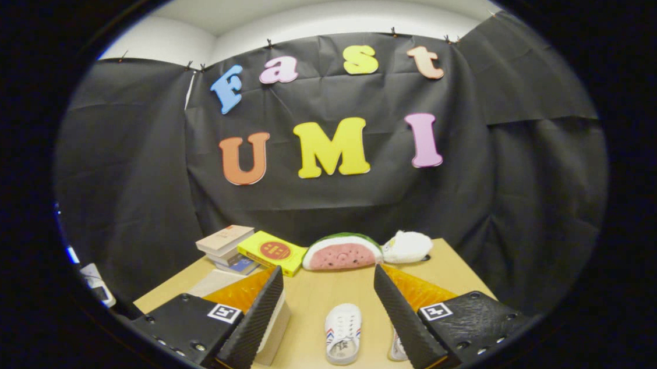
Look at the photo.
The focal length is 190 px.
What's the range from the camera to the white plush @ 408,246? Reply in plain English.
From the viewpoint of this photo, the white plush @ 408,246 is 58.2 centimetres away.
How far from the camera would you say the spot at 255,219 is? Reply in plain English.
The spot at 255,219 is at a depth of 98.2 centimetres.
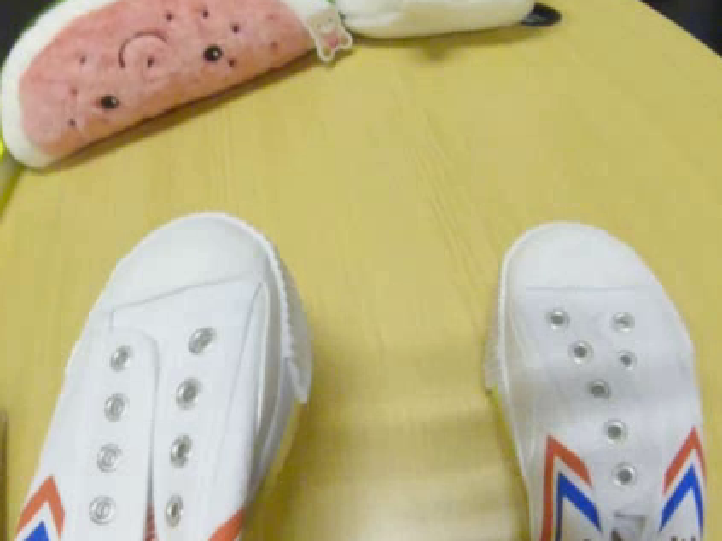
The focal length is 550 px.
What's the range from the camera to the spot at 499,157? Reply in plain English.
From the viewpoint of this photo, the spot at 499,157 is 33.6 centimetres away.
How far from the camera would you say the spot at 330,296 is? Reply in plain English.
The spot at 330,296 is at a depth of 29.0 centimetres.
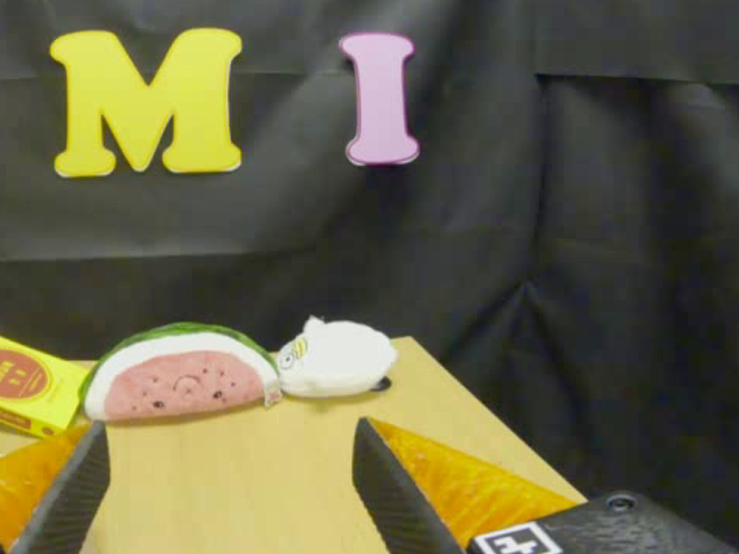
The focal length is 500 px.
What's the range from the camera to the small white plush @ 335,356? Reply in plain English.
From the viewpoint of this photo, the small white plush @ 335,356 is 75.3 centimetres away.
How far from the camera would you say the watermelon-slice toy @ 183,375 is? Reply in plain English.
The watermelon-slice toy @ 183,375 is at a depth of 65.9 centimetres.
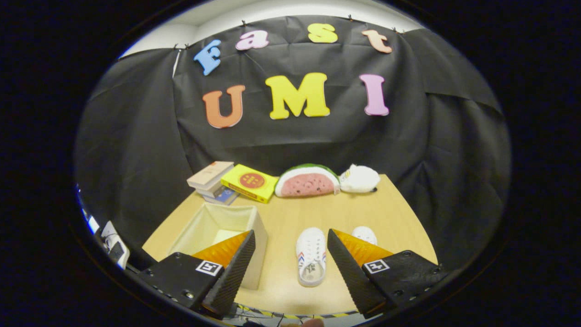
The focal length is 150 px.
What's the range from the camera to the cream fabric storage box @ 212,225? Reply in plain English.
From the viewpoint of this photo, the cream fabric storage box @ 212,225 is 42.2 centimetres away.
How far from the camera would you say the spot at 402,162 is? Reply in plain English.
The spot at 402,162 is at a depth of 77.8 centimetres.
